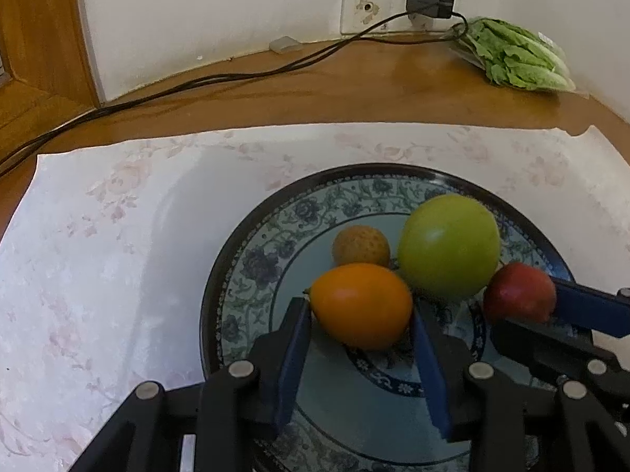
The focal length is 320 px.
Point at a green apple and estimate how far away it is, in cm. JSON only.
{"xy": [448, 250], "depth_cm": 11.3}
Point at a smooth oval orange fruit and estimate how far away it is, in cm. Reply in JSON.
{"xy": [360, 304], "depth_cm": 10.6}
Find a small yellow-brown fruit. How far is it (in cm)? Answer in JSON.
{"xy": [357, 243], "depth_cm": 13.1}
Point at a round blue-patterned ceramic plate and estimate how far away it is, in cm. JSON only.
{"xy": [360, 456], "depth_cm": 9.2}
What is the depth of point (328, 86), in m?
0.297
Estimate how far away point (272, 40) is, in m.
0.351
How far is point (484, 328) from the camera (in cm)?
13.4
